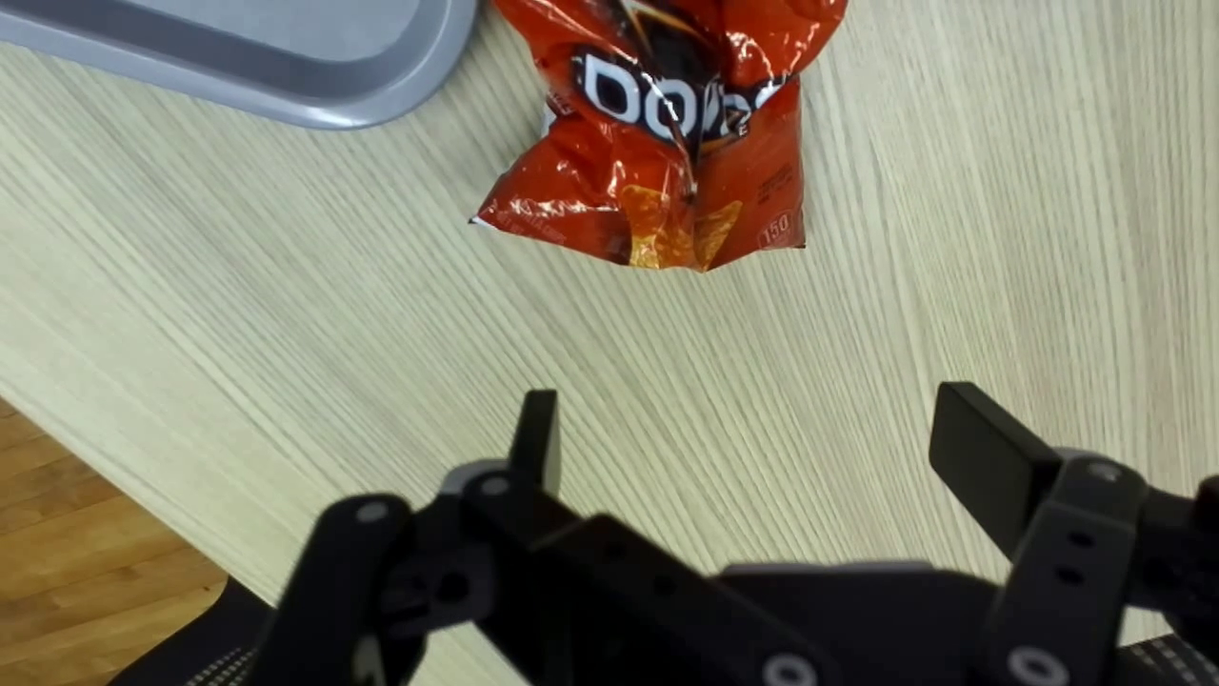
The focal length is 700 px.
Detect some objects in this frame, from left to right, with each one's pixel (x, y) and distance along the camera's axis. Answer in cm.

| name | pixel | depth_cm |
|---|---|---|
| gray tray | [321, 64] | 25.1 |
| red Doritos chip bag | [672, 136] | 19.1 |

